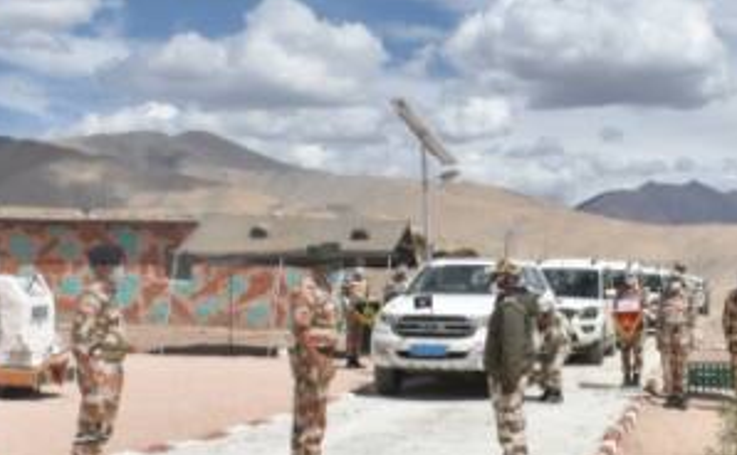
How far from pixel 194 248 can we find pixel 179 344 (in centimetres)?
2601

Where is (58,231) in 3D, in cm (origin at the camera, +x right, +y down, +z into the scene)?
(-809, 10, 3413)

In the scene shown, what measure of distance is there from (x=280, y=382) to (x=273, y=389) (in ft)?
4.37

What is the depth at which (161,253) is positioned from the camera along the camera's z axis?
105 feet

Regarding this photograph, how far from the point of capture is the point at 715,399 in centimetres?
1773

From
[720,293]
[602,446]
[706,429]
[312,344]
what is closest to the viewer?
[312,344]

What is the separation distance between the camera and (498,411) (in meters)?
9.17

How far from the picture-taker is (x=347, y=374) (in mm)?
20702

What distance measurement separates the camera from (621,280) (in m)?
25.9

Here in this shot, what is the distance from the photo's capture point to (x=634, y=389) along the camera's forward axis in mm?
18583

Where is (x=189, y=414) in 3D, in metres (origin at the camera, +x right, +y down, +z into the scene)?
(-2.14, 2.25, 15.56)

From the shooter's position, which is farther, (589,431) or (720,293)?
(720,293)

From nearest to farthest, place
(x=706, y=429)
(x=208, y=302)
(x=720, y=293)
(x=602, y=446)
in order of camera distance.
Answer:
(x=602, y=446), (x=706, y=429), (x=208, y=302), (x=720, y=293)

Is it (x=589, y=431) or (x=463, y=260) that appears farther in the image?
(x=463, y=260)

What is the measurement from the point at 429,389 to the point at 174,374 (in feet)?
18.0

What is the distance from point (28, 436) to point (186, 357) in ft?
41.7

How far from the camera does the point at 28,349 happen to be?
680 inches

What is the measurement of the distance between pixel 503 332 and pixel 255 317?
20.3 m

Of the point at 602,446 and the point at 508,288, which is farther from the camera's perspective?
the point at 602,446

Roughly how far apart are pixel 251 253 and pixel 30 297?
33950 mm

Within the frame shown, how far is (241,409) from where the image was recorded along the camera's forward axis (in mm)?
16202

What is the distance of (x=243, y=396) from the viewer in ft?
58.3

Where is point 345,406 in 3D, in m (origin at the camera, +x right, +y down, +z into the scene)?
(-0.27, 2.15, 15.37)
